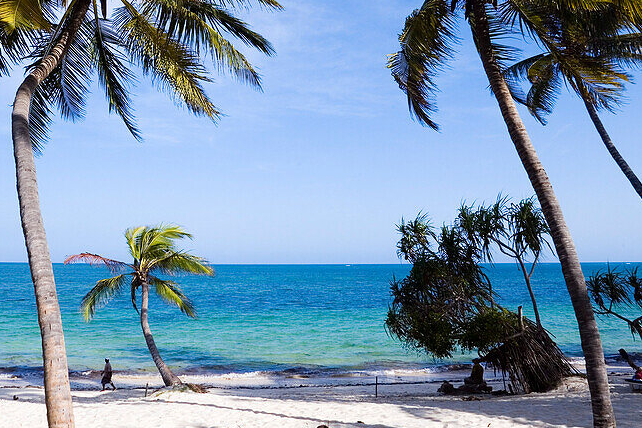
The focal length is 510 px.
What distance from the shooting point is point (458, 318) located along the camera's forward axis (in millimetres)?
14845

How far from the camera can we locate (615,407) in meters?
11.4

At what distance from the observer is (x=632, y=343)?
112 feet

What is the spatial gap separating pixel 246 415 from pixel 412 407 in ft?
12.7

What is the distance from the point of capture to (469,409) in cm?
1181

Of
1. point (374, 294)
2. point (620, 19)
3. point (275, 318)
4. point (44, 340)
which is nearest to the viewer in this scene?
point (44, 340)

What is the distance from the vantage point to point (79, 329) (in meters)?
37.4

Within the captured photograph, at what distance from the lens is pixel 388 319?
15855mm

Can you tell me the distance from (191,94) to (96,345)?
89.1ft

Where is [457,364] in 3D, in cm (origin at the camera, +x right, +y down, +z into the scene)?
(586, 664, 2519)

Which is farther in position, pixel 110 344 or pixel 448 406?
pixel 110 344

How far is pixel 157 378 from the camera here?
21.6 meters

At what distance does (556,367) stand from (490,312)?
207 centimetres

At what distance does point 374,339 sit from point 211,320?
1773 cm

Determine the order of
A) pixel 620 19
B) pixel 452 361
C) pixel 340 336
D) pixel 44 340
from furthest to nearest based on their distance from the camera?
pixel 340 336, pixel 452 361, pixel 620 19, pixel 44 340

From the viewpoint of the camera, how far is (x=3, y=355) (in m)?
25.7

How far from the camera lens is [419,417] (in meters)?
11.0

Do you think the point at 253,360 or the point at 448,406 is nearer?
the point at 448,406

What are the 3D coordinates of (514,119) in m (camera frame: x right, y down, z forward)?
(2.79, -1.44, 8.05)

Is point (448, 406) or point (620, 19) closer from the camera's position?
point (620, 19)

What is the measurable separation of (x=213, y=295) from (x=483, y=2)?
6975 cm

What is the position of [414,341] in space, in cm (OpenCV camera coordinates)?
(279, 397, 1745)

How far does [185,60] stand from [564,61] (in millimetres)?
6350
